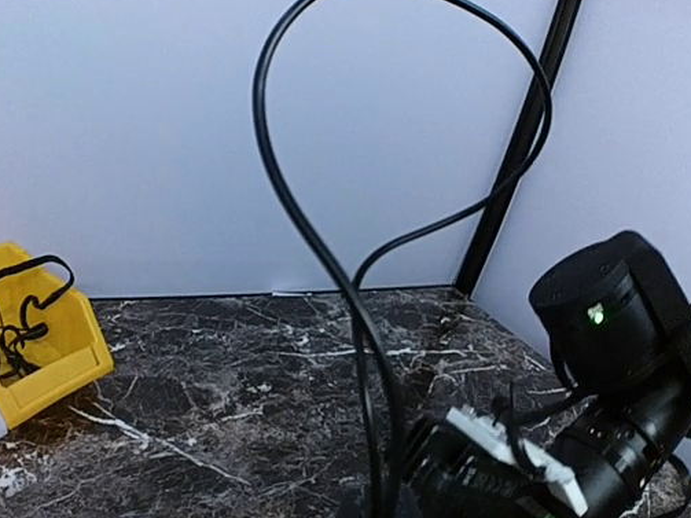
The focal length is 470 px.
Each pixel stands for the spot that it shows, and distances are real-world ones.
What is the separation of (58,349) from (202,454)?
18.0 centimetres

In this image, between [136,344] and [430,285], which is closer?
[136,344]

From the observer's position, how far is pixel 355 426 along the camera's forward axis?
17.55 inches

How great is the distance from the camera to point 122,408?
37.4 cm

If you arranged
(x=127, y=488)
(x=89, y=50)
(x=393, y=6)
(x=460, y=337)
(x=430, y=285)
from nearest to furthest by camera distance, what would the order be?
(x=127, y=488)
(x=89, y=50)
(x=393, y=6)
(x=460, y=337)
(x=430, y=285)

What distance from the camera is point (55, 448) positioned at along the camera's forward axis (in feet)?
1.007

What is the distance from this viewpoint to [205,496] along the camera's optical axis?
1.055ft

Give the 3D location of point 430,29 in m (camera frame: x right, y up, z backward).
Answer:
(0.118, 0.324, -0.605)

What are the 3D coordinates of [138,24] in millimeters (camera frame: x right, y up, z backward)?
(-219, 243, -418)

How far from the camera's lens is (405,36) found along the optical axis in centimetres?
59.1

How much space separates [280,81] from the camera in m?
0.538

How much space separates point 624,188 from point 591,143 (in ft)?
0.325

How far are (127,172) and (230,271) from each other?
0.199 m

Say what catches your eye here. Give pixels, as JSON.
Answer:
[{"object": "black cable", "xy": [271, 131]}]

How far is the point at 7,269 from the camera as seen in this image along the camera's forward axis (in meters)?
0.346

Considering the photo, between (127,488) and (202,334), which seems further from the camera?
(202,334)

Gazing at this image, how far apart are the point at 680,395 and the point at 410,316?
0.504m

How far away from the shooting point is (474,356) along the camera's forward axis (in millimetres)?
632
